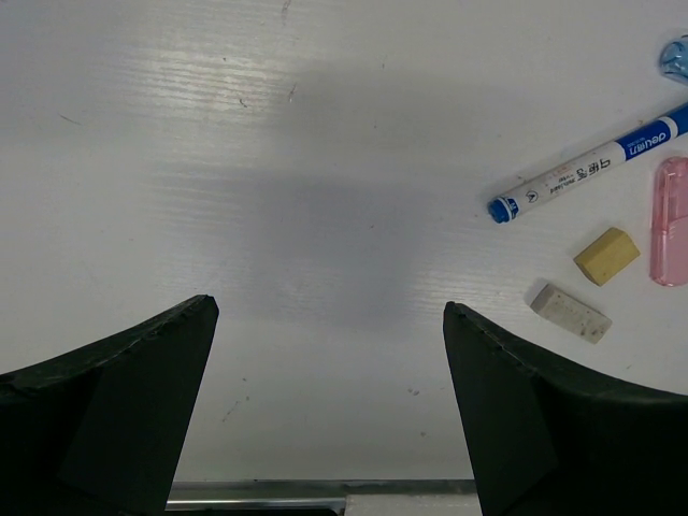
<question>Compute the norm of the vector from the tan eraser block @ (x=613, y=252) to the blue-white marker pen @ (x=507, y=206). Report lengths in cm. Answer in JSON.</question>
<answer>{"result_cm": 8.2}</answer>
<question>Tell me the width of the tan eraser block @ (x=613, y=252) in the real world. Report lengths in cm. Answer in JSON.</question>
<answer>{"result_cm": 2.4}</answer>
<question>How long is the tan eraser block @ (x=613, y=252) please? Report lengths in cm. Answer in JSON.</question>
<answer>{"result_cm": 3.5}</answer>
